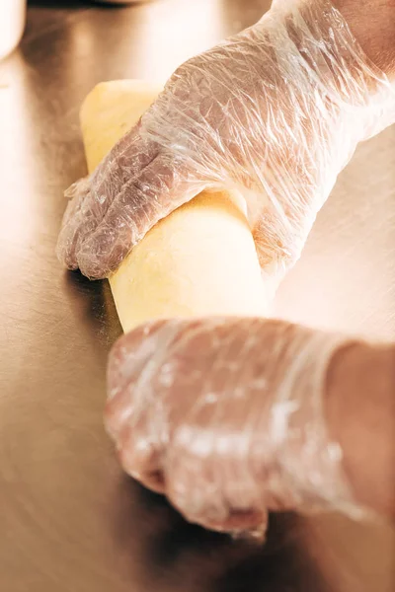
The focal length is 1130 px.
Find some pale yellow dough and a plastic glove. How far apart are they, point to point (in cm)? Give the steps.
Pale yellow dough: at (181, 240), depth: about 75.3 cm
Plastic glove: at (228, 417), depth: about 56.2 cm
Difference in the image plane: about 10.1 cm
Depth difference = 75.3 - 56.2 = 19.1 cm
Straight-line distance = sqrt(difference in the image plane^2 + depth difference^2) = sqrt(10.1^2 + 19.1^2) = 21.6 cm
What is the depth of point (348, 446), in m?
0.535
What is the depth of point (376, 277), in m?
0.855
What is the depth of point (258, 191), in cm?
81.1
